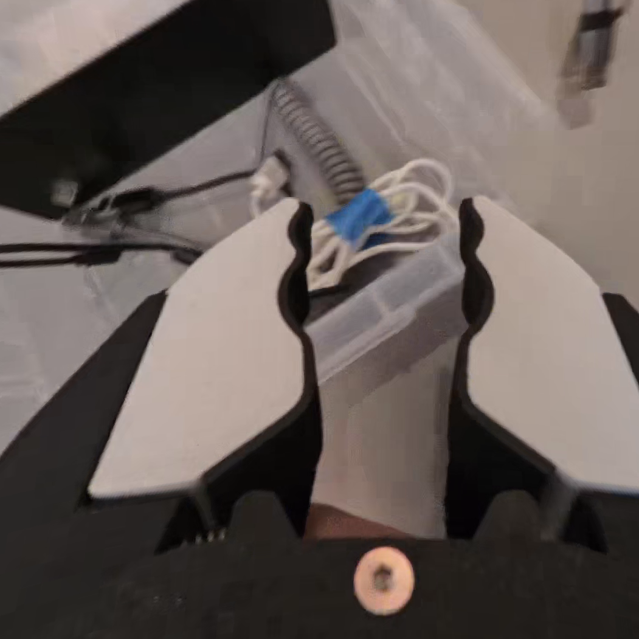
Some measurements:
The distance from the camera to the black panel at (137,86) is 0.218 meters.
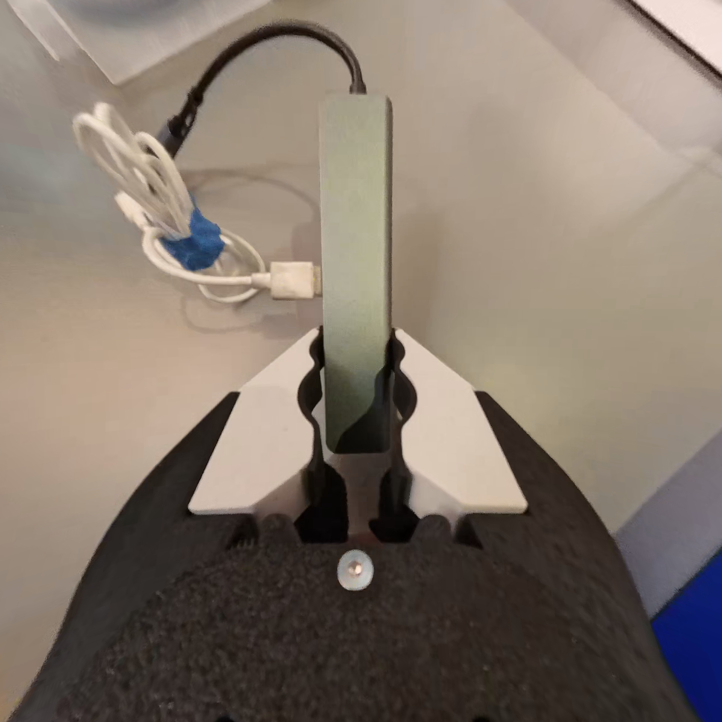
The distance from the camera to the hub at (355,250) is 0.117 meters.
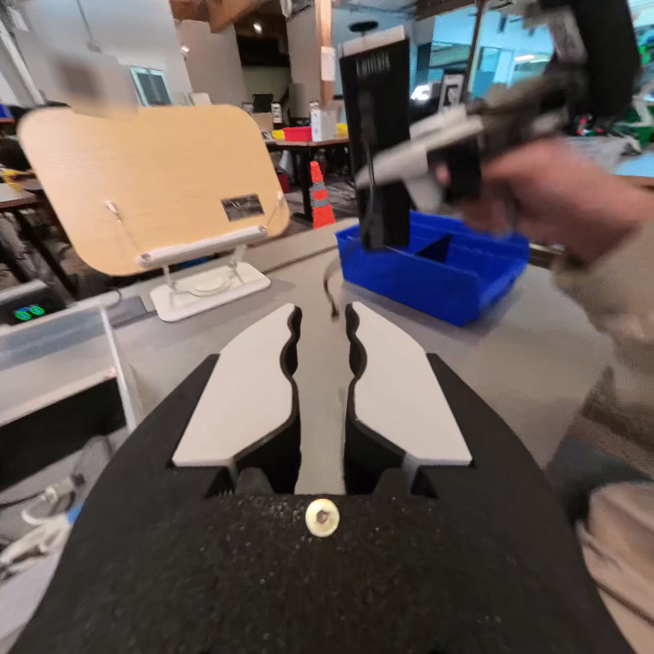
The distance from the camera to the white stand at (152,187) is 0.433 meters.
